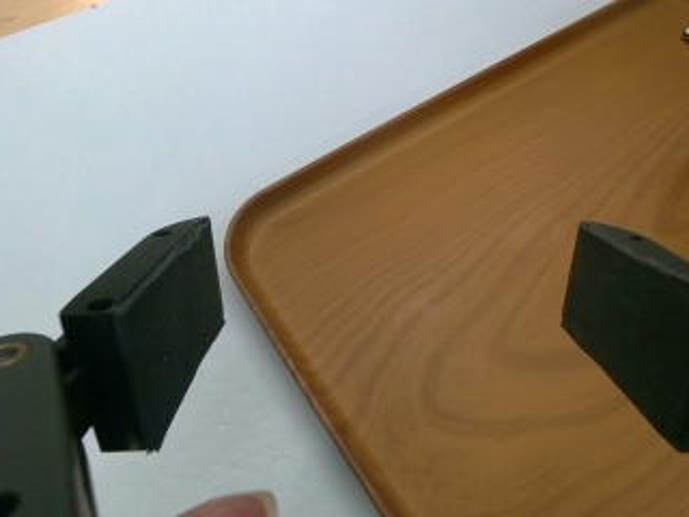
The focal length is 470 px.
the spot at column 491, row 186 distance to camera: 23 cm
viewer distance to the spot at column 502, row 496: 17 cm
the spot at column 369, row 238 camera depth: 22 cm
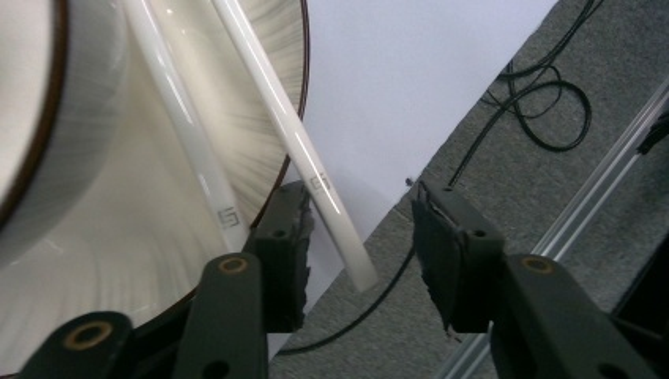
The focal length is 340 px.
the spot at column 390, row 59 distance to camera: 13 cm
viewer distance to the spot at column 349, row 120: 13 cm
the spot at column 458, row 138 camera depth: 86 cm
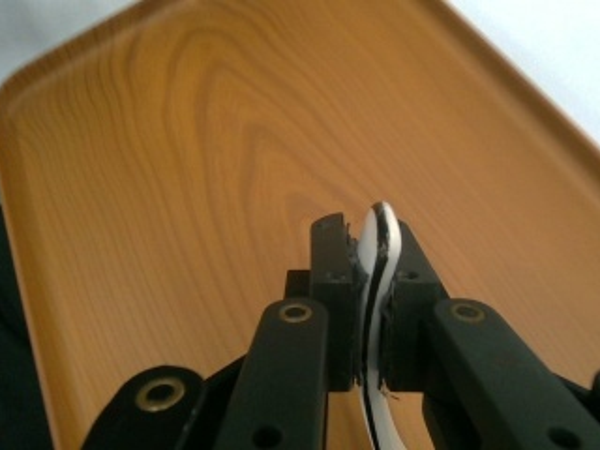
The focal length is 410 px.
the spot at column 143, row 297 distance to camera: 20 cm
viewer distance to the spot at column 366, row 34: 23 cm
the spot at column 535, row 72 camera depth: 20 cm
